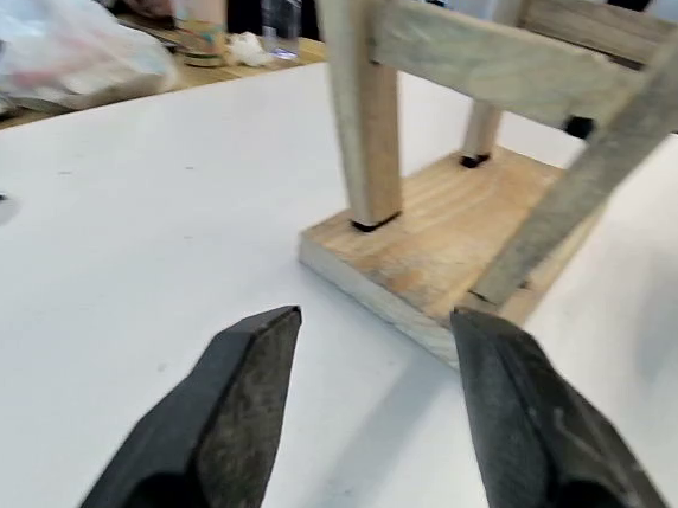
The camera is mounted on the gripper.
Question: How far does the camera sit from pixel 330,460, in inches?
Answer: 5.4 inches

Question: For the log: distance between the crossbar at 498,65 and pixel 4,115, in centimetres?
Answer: 49.3 centimetres

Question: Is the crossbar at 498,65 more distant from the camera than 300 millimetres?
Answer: No

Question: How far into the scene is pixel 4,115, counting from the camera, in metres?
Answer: 0.402 metres

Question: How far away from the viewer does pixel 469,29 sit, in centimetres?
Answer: 12.4 centimetres

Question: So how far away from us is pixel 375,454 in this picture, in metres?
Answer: 0.139 metres

